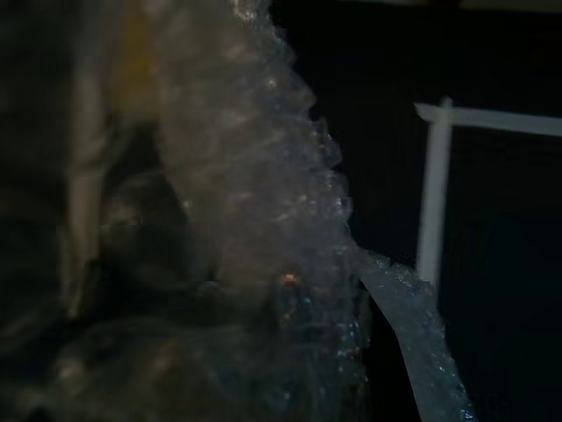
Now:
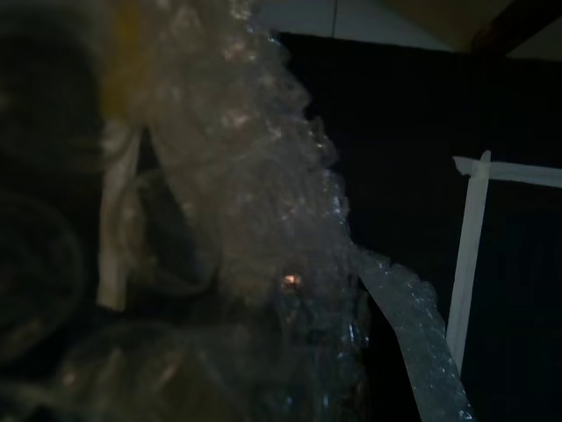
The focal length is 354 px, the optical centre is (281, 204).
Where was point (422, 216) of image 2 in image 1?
[383, 163]
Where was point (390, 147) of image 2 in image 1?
[348, 95]
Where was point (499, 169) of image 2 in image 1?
[460, 114]
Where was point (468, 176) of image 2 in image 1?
[429, 122]
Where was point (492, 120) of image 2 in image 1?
[450, 66]
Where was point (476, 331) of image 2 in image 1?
[444, 281]
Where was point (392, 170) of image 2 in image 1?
[350, 118]
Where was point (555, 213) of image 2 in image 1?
[521, 159]
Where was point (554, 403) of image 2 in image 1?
[529, 354]
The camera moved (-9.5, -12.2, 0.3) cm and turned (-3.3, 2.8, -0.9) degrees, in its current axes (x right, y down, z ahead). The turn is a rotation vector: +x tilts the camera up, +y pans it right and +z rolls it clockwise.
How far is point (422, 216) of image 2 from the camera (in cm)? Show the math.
In image 1: (383, 163)
Lens distortion: small
With the camera's turn undone = (383, 163) rotated by (3.3, -2.8, 0.9) degrees = (366, 144)
Shift in y = 144 - 216 = -72 px
Pixels from centre = 144 - 204 = -60 px
Depth = (focal length * move down - pixels from centre * move ahead) / shift = (354 * (-12.2) - (-60) * 0.3) / (-72) = (-4318.8 - (-18)) / (-72) = -4300.8 / (-72) = 59.7 cm
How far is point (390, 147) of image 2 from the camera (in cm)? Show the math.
In image 1: (348, 95)
Lens distortion: small
With the camera's turn undone = (348, 95) rotated by (3.3, -2.8, 0.9) degrees = (333, 74)
Shift in y = 74 - 147 = -73 px
Pixels from centre = 74 - 204 = -130 px
Depth = (focal length * move down - pixels from centre * move ahead) / shift = (354 * (-12.2) - (-130) * 0.3) / (-73) = (-4318.8 - (-39)) / (-73) = -4279.8 / (-73) = 58.6 cm
